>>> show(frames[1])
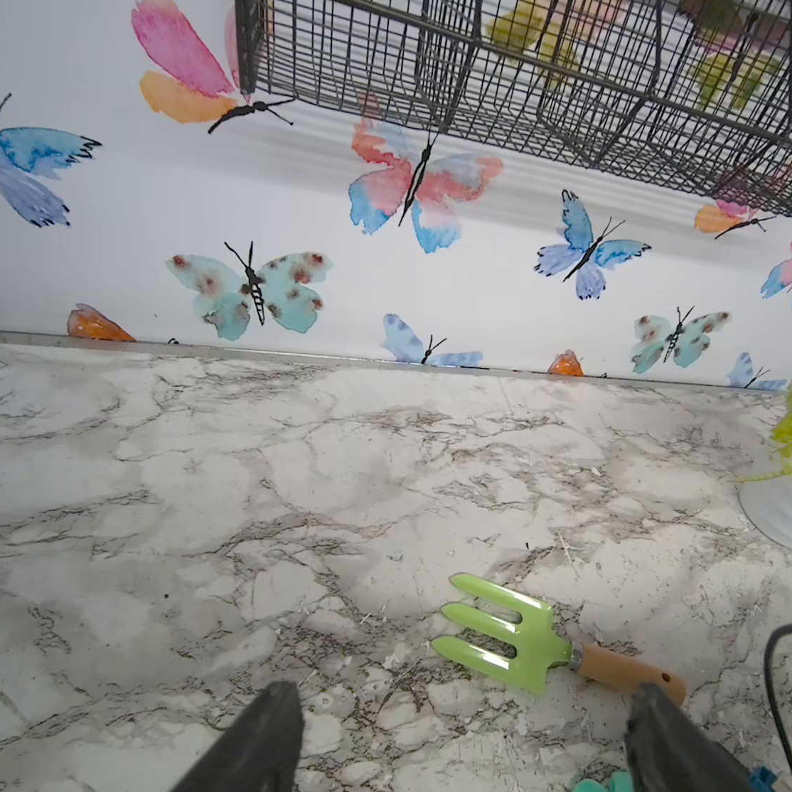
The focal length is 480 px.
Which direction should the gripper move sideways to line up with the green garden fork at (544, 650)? Right.
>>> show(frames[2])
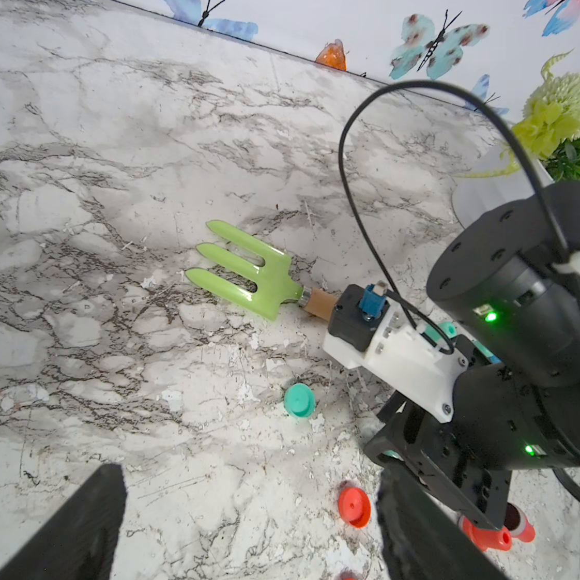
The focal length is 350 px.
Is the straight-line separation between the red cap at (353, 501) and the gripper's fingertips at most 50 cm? Yes.
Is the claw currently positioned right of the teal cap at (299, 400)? No.
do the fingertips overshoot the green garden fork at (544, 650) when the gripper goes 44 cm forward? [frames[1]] Yes.
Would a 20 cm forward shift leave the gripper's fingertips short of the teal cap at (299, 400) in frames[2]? No.
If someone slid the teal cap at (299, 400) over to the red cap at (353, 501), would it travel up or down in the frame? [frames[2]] Down.
